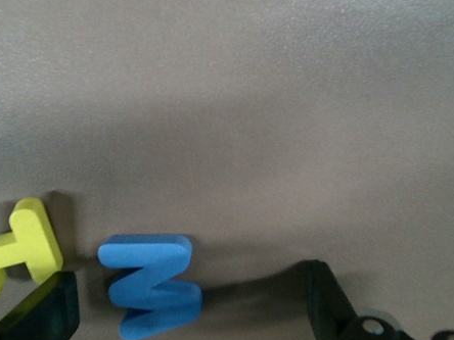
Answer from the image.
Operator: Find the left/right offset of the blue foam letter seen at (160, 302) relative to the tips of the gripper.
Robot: That's 1.1 cm to the left.
